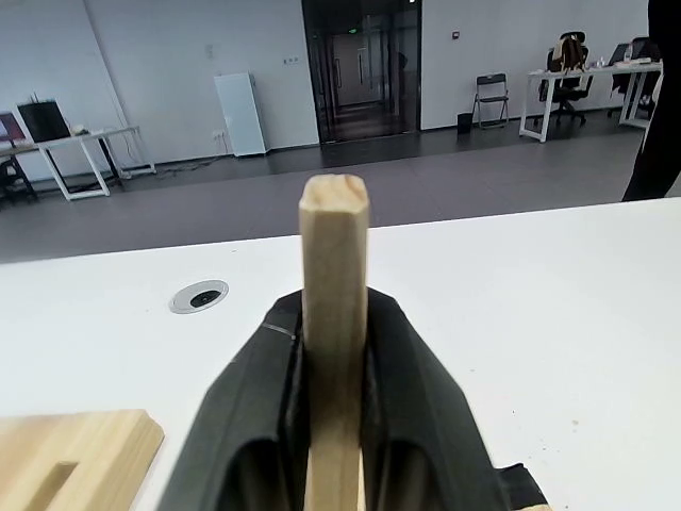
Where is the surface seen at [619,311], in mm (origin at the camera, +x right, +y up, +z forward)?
(212, -28, 244)

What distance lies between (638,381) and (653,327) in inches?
2.40

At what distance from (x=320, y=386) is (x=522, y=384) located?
0.179 metres

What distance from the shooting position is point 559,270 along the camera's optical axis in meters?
0.300

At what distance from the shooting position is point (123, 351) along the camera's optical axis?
0.275 metres

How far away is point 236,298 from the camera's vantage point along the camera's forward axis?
32.6cm

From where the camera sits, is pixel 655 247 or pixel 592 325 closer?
pixel 592 325

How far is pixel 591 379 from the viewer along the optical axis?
0.197 metres

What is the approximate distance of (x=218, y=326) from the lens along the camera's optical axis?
29.0 centimetres

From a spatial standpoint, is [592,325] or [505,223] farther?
[505,223]

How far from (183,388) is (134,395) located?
0.034 metres

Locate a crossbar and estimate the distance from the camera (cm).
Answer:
(332, 245), 6.3 cm

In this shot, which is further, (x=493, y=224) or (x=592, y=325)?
(x=493, y=224)

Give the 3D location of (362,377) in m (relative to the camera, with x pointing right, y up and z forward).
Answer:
(0.005, -0.023, 0.071)

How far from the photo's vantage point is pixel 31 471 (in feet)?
0.513

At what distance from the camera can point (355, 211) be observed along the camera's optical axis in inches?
2.42

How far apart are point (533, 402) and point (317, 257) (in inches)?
7.48

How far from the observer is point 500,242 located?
0.361 meters
